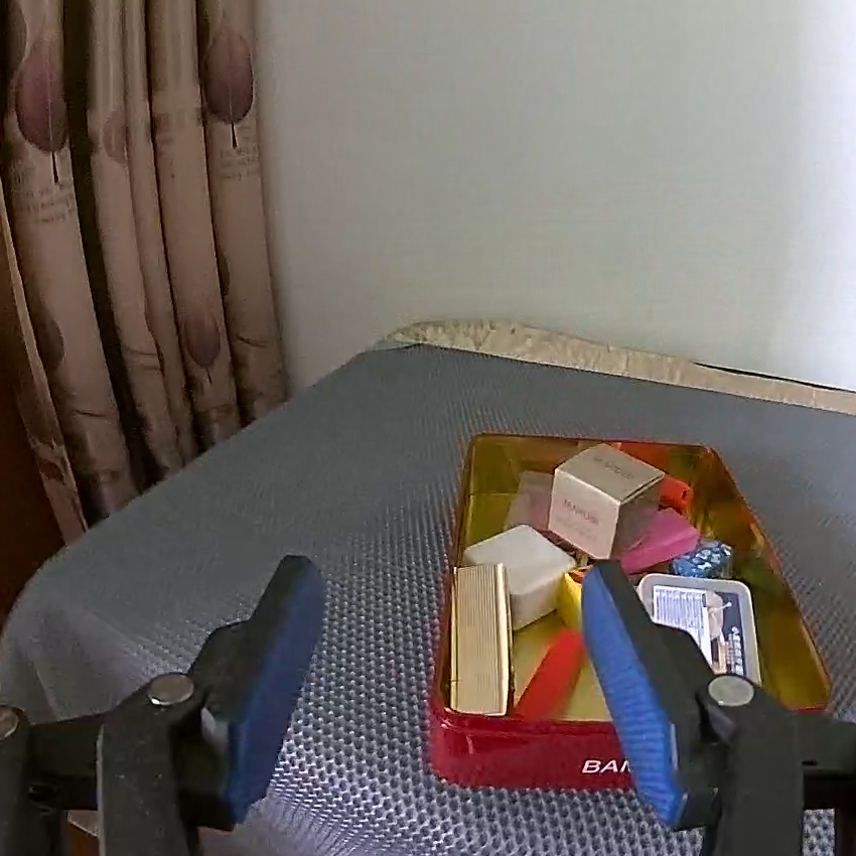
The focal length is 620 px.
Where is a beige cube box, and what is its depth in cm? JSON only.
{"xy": [602, 498], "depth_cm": 31.0}
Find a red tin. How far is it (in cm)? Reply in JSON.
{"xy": [532, 756], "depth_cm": 21.9}
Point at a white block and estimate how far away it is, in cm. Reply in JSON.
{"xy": [527, 579], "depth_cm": 32.0}
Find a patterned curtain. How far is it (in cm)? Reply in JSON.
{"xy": [129, 161], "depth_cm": 65.8}
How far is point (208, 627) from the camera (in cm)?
32.5
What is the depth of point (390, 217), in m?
0.798
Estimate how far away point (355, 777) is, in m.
0.246
